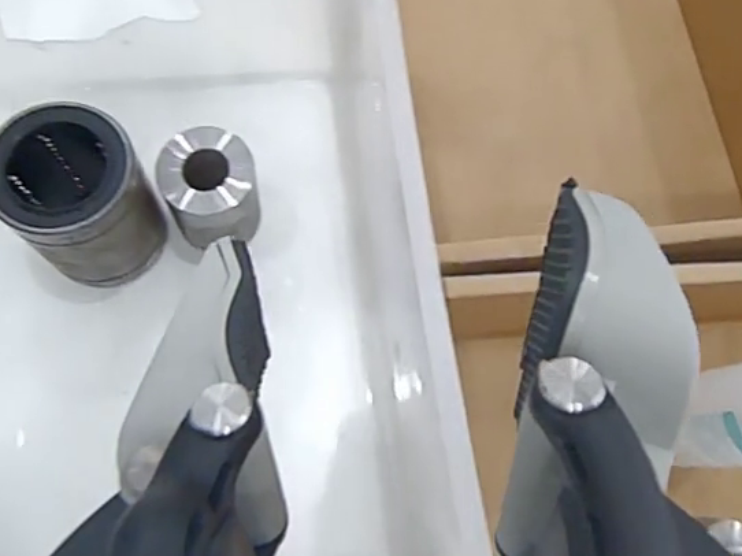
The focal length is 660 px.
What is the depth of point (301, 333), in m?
0.29
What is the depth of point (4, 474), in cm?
25.5
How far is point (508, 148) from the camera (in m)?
0.34
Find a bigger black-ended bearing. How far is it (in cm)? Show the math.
Location: (62, 180)
Edges: (9, 122), (149, 262)
Size in the image = √((149 − 9)² + (262 − 122)²) = 198 px
Actual size ≈ 7.5 cm
Depth = focal length × actual size / size in the image = 660 × 7.5 / 198 = 25.0 cm
